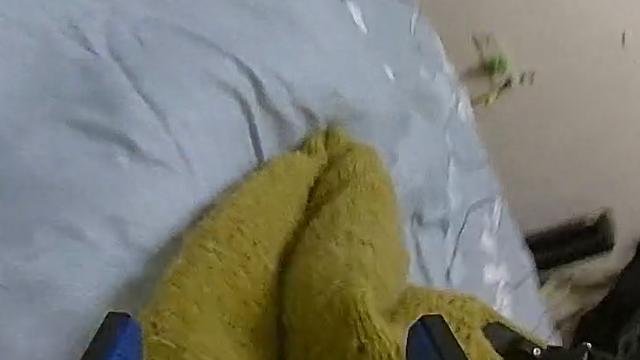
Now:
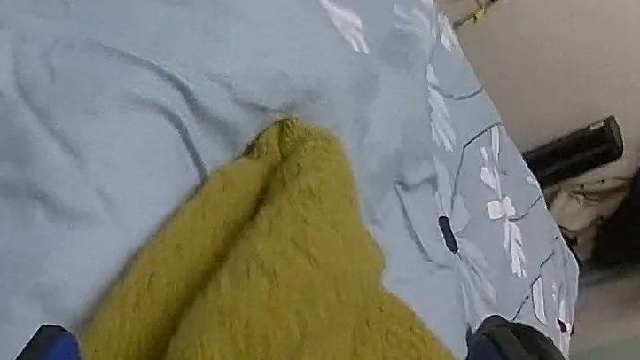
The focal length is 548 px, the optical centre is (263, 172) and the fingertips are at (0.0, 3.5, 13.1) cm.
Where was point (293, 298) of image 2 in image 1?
[355, 276]
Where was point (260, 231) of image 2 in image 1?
[330, 208]
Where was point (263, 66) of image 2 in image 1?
[320, 80]
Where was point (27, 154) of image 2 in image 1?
[115, 105]
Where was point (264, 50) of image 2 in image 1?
[322, 67]
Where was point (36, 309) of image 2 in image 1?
[111, 238]
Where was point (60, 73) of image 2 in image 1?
[149, 45]
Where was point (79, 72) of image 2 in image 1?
[166, 47]
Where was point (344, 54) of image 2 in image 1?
[385, 89]
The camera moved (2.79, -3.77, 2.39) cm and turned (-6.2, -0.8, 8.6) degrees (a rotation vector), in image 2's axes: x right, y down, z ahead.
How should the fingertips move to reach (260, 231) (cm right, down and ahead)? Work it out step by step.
In image 1: (330, 208)
Lens distortion: small
With the camera's turn undone = (330, 208) rotated by (6.2, 0.8, -8.6) degrees = (338, 138)
Disparity in y = 138 − 231 = -93 px
Pixels from centre = 138 − 172 = -34 px
Depth = (focal length × move down − pixels from centre × move ahead) / disparity = (548 × (-3.77) − (-34) × 2.39) / (-93) = (-2065.96 − (-81.26)) / (-93) = -1984.7 / (-93) = 21.3 cm
Right of the camera = (x − centre x) × depth / focal length = (260 − 263) × 21.3 / 548 = -0.1 cm
Down from the camera = (y − centre y) × depth / focal length = (231 − 172) × 21.3 / 548 = 2.3 cm
Offset = (right, down, depth) − fingertips = (-0.1, 2.3, 21.3) − (0.0, 3.5, 13.1) = (-0.1, -1.2, 8.2) cm
Between the fingers? no
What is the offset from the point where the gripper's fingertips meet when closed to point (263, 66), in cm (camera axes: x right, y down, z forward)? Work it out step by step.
In image 1: (320, 80)
Lens distortion: small
With the camera's turn undone = (320, 80) rotated by (6.2, 0.8, -8.6) degrees = (310, 9)
Disparity in y = 9 − 66 = -57 px
Pixels from centre = 9 − 172 = -163 px
Depth = (focal length × move down − pixels from centre × move ahead) / disparity = (548 × (-3.77) − (-163) × 2.39) / (-57) = (-2065.96 − (-389.57)) / (-57) = -1676.39 / (-57) = 29.4 cm
Right of the camera = (x − centre x) × depth / focal length = (263 − 263) × 29.4 / 548 = 0.0 cm
Down from the camera = (y − centre y) × depth / focal length = (66 − 172) × 29.4 / 548 = -5.7 cm
Offset = (right, down, depth) − fingertips = (0.0, -5.7, 29.4) − (0.0, 3.5, 13.1) = (0.0, -9.2, 16.3) cm
Between the fingers? no
